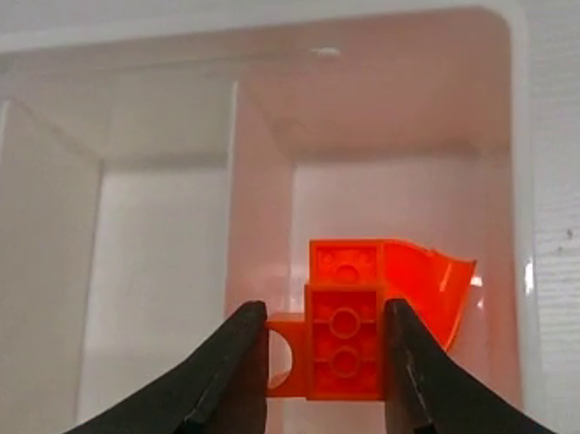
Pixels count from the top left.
(1) What's the sideways correction so the jaws line up with the orange brick at (x=345, y=345)?
Solution: 0.004 m to the right.
(2) What's the distance from my viewpoint to the orange brick at (x=345, y=345)?
Solution: Approximately 0.140 m.
